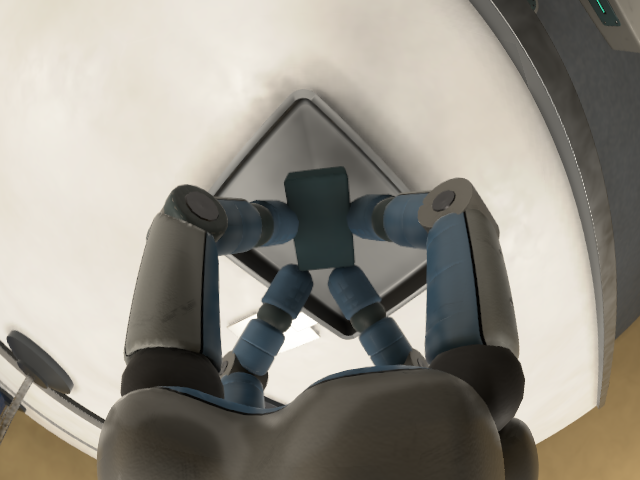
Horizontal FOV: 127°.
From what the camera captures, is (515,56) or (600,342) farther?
(600,342)

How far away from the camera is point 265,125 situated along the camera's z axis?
0.699 ft

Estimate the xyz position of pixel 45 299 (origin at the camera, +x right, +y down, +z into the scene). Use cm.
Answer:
(-52.9, 11.5, 37.0)

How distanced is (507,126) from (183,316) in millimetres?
311

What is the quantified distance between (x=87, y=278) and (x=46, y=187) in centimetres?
15.1

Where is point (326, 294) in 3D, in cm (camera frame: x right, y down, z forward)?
(0.7, 6.3, 33.0)

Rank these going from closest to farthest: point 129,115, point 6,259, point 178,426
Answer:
point 178,426 < point 129,115 < point 6,259

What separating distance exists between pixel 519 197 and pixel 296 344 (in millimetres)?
342

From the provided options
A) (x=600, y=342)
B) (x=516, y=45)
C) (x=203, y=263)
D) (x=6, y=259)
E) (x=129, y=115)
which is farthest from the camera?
(x=600, y=342)

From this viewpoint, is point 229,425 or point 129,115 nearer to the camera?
point 229,425

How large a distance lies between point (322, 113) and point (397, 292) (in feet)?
0.674

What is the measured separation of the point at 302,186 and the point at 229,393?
9.9cm

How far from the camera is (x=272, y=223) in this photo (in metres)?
0.120

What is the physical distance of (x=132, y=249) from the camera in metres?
0.309

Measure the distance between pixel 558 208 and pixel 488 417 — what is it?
0.379m

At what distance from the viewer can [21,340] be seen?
1.434 feet

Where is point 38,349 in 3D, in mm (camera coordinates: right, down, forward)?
(-739, 288, 462)

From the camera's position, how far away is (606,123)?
959 mm

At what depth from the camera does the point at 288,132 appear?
242 millimetres

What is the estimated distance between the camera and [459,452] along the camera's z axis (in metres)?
0.023

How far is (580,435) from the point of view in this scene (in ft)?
5.901

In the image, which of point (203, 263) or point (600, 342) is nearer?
point (203, 263)

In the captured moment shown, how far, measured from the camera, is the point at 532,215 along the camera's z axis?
285mm
